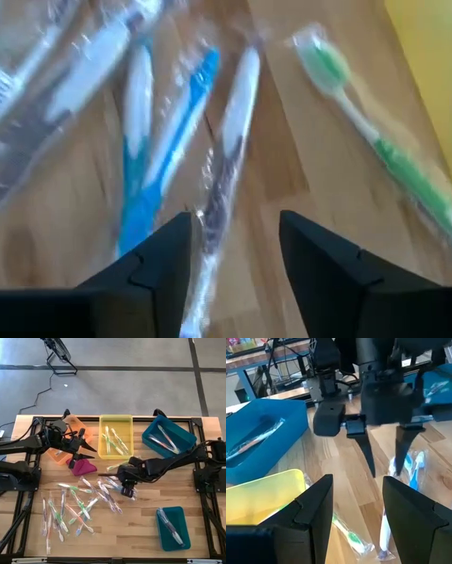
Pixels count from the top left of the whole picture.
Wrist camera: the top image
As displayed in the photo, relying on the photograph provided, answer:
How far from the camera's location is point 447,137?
16.7 centimetres

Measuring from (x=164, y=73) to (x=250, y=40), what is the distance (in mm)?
52

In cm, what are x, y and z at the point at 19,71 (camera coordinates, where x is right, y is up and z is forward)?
(-10.7, 5.1, 15.2)

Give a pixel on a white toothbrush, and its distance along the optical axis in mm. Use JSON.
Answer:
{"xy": [224, 179], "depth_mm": 158}

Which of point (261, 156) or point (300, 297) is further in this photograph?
point (261, 156)

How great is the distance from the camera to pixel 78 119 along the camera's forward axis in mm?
158

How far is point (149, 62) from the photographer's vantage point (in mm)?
160

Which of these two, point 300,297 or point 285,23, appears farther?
point 285,23

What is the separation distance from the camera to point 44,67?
0.157 m

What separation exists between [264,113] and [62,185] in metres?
0.113

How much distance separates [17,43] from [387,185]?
0.213 m

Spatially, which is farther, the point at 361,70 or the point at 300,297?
the point at 361,70

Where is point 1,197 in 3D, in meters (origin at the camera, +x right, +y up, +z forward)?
(-0.112, -0.014, 0.145)

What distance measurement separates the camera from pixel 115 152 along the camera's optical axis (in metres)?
0.156

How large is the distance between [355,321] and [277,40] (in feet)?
0.503

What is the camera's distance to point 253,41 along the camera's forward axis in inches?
6.79

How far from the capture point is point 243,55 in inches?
6.68

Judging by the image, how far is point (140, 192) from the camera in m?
0.143
